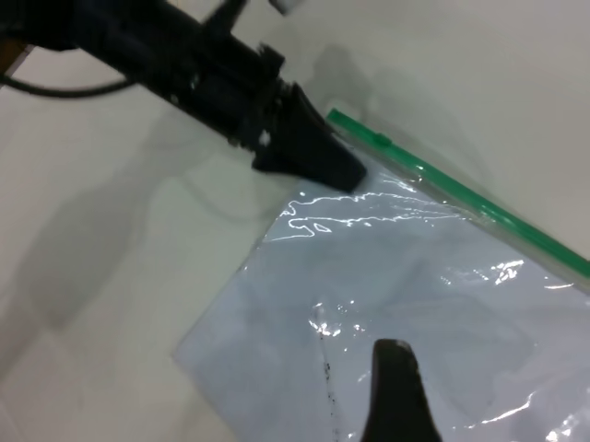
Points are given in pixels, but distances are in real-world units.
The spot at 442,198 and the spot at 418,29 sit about 0.16 m from each other.
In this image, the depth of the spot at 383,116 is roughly 0.43 m.
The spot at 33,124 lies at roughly 0.60 m from the camera.
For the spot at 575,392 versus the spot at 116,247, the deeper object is the spot at 116,247.
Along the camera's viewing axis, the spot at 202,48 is 0.30 m out.
